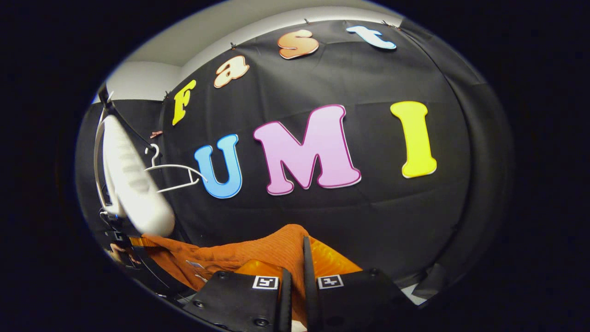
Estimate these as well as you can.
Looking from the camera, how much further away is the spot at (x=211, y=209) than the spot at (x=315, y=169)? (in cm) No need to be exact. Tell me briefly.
Estimated 19 centimeters.
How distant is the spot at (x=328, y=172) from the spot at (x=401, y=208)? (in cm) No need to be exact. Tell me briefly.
roughly 29 centimeters
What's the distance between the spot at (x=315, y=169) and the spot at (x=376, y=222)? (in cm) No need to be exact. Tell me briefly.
approx 29 centimeters
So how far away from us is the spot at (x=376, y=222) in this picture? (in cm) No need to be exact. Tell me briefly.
Depth: 41 centimeters.
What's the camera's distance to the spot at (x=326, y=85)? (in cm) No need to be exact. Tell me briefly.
43 centimeters, roughly.
